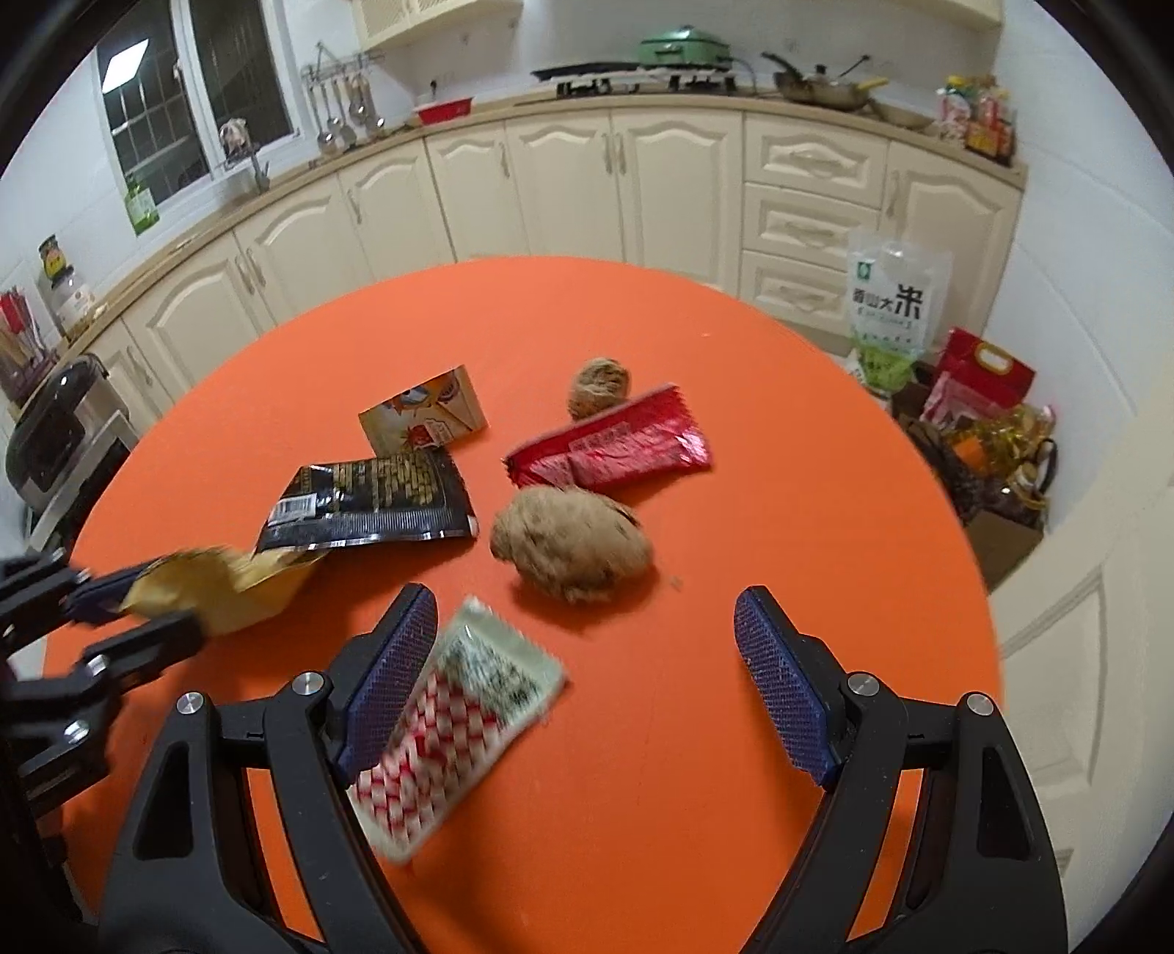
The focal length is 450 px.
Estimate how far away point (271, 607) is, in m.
0.13
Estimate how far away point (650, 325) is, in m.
0.23
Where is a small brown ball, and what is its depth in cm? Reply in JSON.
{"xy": [596, 387], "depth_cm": 17.6}
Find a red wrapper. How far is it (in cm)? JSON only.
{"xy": [610, 448], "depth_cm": 16.3}
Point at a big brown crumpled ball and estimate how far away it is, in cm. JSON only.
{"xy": [573, 544], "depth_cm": 12.7}
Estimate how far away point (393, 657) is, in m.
0.08
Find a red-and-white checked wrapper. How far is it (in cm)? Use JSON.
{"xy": [456, 732], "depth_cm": 10.7}
